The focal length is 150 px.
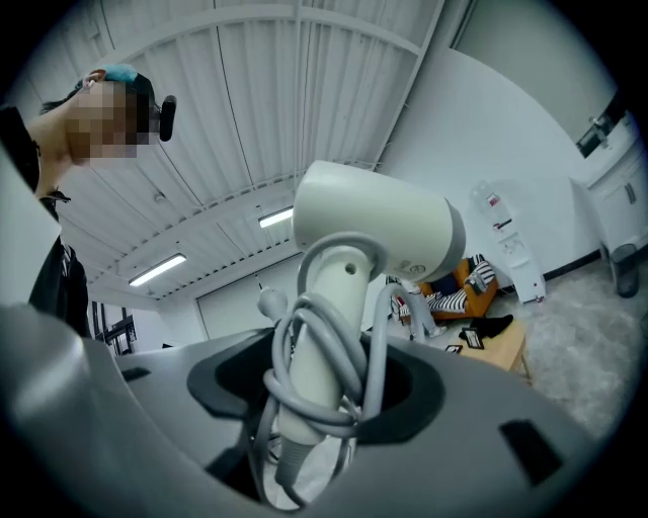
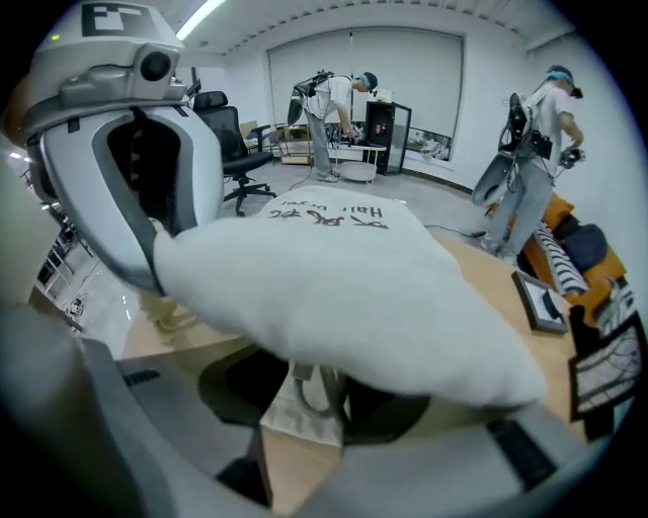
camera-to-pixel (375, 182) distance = 1.7 m
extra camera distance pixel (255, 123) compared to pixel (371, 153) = 0.8 m
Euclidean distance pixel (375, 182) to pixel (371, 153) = 0.4 m
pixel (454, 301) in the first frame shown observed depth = 1.3 m
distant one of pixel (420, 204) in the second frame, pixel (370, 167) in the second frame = pixel (370, 167) in the second frame
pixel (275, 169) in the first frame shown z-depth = 1.7 m
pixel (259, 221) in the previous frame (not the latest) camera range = 1.9 m
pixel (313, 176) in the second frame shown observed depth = 1.9 m
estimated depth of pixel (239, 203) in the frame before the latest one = 1.7 m
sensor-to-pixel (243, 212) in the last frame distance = 1.2 m
